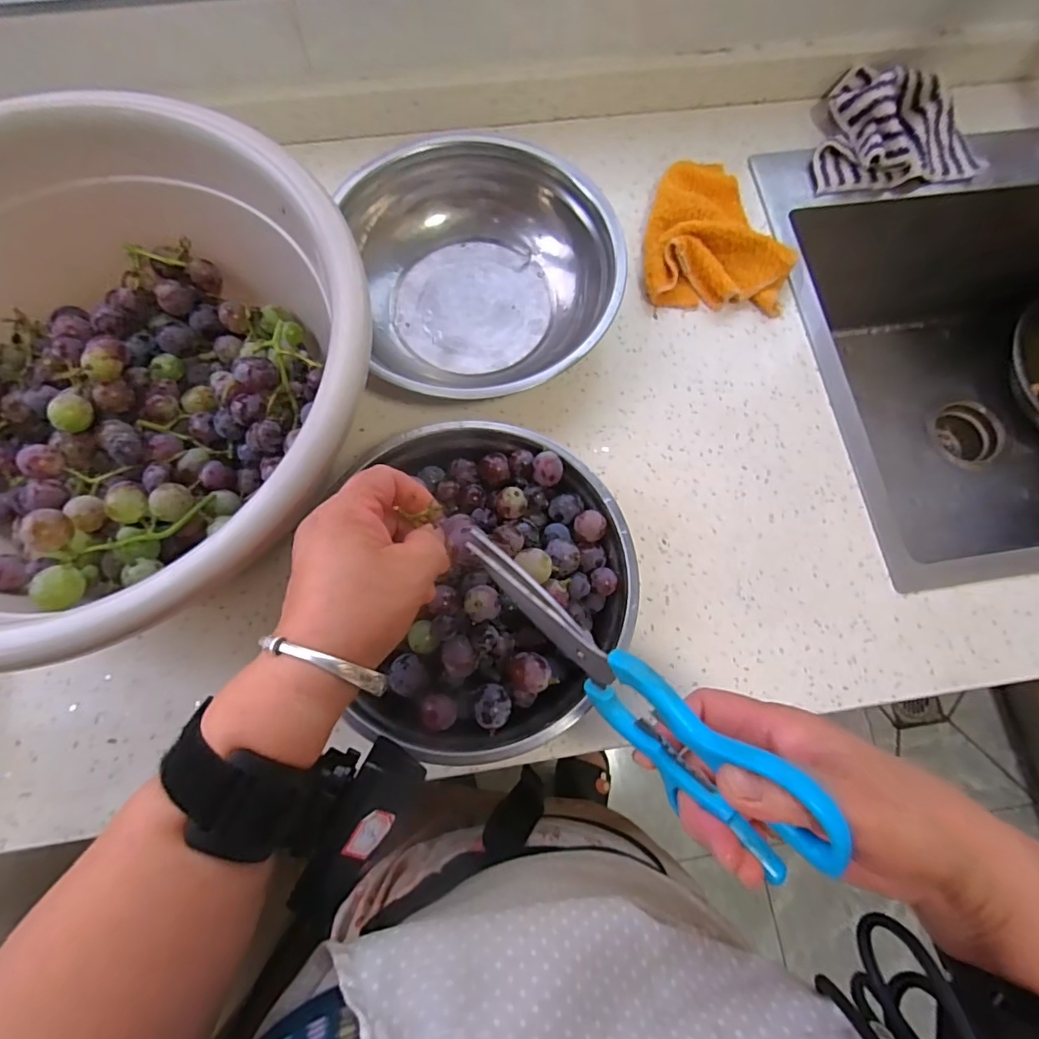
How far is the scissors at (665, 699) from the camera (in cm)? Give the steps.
Edges: (466, 547), (851, 854)
Real size across the line of sight ≈ 23.0 cm
Size in the image = sqrt((851 - 466)^2 + (854 - 547)^2) = 492 px
Focal length ≈ 530 px
Distance = focal length * real size / size in the image = 530 * 23.0 / 492 = 24.8 cm
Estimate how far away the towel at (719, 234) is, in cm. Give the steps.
Edges: (715, 163), (715, 310)
Real size across the line of sight ≈ 13.4 cm
Size in the image = 310 - 163 = 147 px
Distance = focal length * real size / size in the image = 530 * 13.4 / 147 = 48.3 cm
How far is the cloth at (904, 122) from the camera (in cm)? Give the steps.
Edges: (809, 163), (980, 164)
Real size across the line of sight ≈ 16.6 cm
Size in the image = sqrt((980 - 809)^2 + (164 - 163)^2) = 171 px
Distance = focal length * real size / size in the image = 530 * 16.6 / 171 = 51.5 cm
